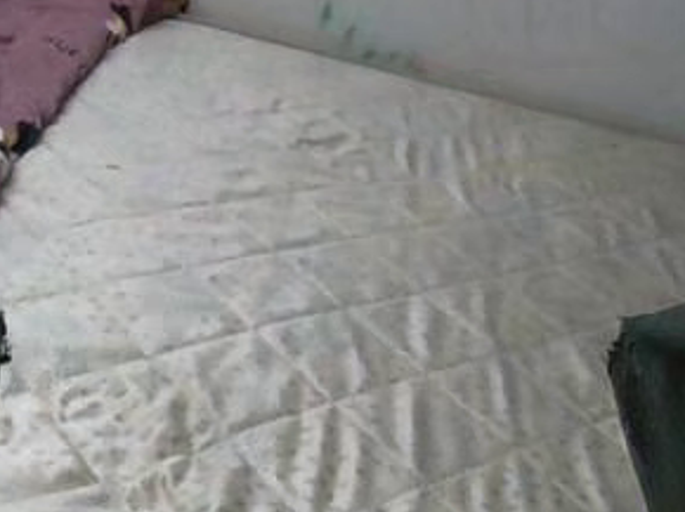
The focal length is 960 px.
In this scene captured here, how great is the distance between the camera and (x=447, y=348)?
2.633 ft

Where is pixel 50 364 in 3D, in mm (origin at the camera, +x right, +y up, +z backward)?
(-204, -77, -655)

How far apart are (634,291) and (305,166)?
352mm

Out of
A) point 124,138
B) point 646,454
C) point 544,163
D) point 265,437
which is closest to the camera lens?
point 646,454

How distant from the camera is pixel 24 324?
2.244ft

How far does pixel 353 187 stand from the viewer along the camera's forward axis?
101.8 centimetres

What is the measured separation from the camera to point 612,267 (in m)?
1.012

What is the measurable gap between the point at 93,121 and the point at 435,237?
0.376 metres

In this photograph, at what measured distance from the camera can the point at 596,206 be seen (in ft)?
3.751

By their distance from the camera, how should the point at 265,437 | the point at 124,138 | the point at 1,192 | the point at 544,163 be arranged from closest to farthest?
the point at 265,437, the point at 1,192, the point at 124,138, the point at 544,163

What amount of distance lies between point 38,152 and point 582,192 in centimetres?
62.5

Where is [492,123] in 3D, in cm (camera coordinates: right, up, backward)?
(19.1, 17.0, -129.2)

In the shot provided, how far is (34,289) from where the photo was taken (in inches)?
28.50

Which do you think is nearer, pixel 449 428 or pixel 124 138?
pixel 449 428

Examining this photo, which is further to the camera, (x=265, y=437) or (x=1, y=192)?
(x=1, y=192)

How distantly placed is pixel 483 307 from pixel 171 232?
0.931 feet

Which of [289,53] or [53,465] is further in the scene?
[289,53]

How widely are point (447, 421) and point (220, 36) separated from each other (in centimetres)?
78.0

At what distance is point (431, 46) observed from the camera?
1377 millimetres

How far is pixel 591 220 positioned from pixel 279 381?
1.714 ft

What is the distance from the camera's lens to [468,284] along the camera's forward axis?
0.904 meters

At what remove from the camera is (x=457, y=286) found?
0.894 m

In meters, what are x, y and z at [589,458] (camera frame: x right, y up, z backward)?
(0.178, -0.149, -0.723)
